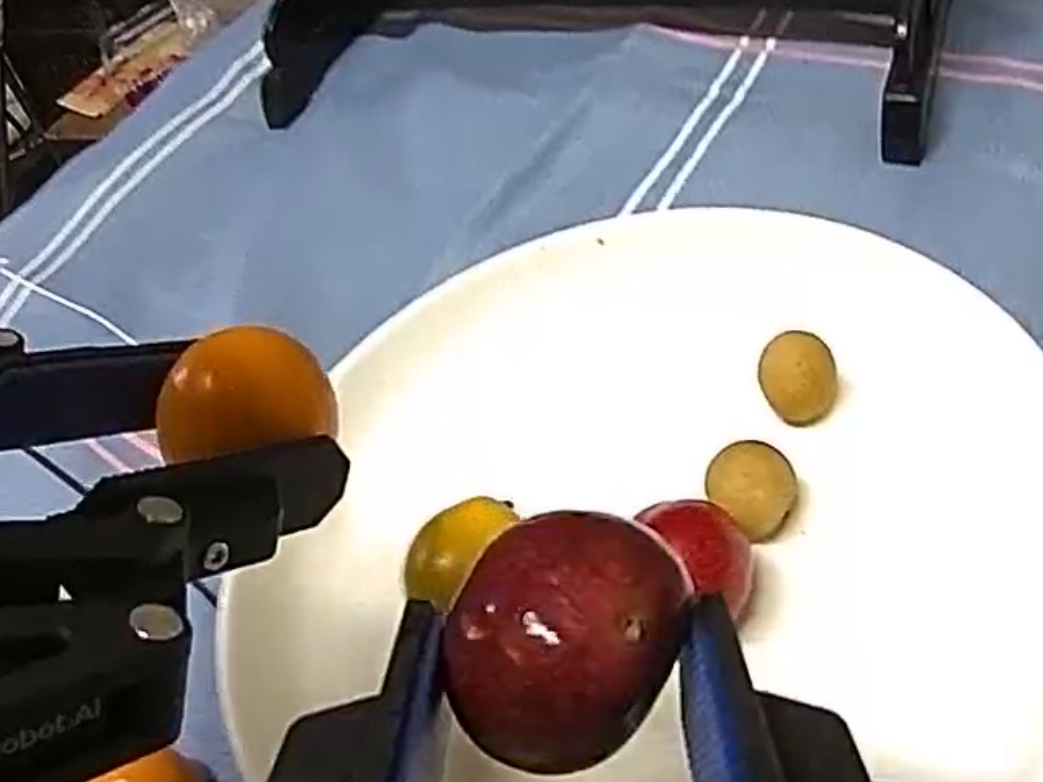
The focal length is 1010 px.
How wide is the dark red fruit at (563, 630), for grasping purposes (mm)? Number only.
24
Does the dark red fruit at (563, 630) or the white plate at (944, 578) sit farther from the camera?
white plate
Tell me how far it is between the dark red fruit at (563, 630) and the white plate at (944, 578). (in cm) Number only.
19.0
